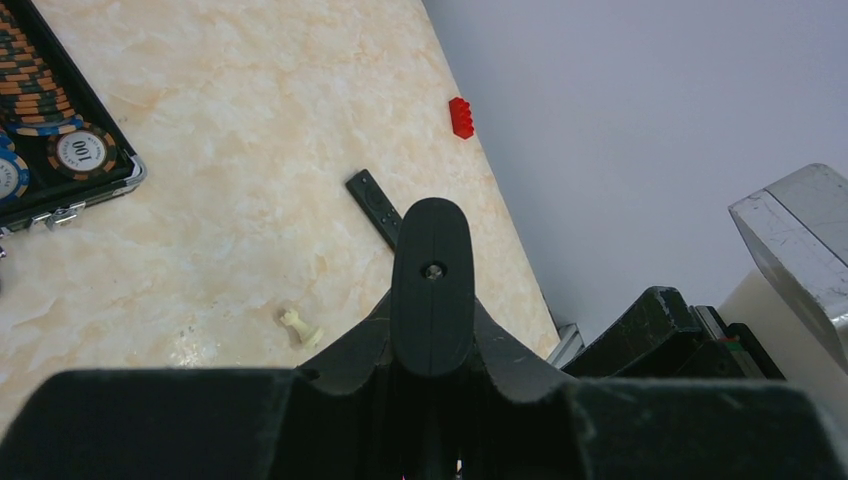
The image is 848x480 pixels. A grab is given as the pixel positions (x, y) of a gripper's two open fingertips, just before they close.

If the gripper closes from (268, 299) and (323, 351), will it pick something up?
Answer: Yes

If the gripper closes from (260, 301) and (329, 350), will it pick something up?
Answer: Yes

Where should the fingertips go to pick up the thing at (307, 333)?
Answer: [[276, 300], [317, 352]]

